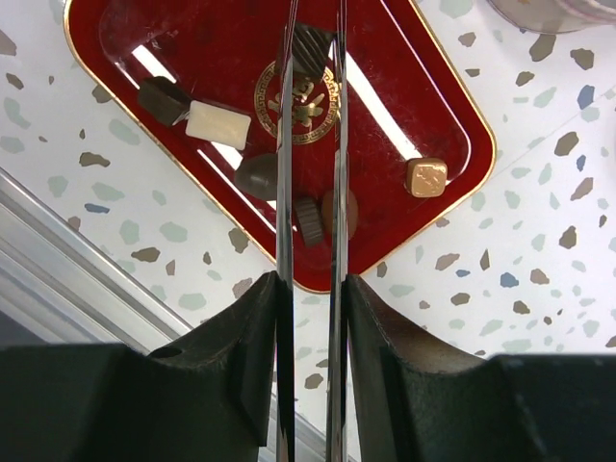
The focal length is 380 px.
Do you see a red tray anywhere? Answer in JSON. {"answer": true}
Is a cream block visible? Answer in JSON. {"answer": true}
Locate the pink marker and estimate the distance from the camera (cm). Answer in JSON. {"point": null, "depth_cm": null}
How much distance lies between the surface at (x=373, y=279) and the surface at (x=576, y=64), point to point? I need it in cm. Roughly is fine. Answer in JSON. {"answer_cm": 20}
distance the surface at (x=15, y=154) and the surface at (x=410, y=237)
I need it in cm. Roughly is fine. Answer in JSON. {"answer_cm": 27}
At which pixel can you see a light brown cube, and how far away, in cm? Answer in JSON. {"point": [426, 176], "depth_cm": 26}
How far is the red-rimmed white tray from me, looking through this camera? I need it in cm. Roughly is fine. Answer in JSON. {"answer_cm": null}
